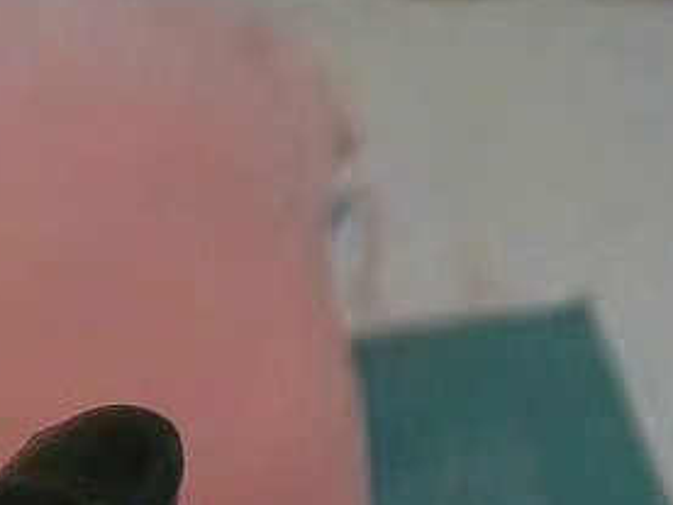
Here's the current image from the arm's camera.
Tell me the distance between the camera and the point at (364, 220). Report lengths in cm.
It's 53.7 centimetres away.
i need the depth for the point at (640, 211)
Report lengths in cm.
I'd say 55.6 centimetres.
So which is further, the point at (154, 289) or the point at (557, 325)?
The point at (557, 325) is farther.
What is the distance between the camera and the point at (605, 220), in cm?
Close to 54.4 centimetres.
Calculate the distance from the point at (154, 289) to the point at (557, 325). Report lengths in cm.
17.6 centimetres or so.
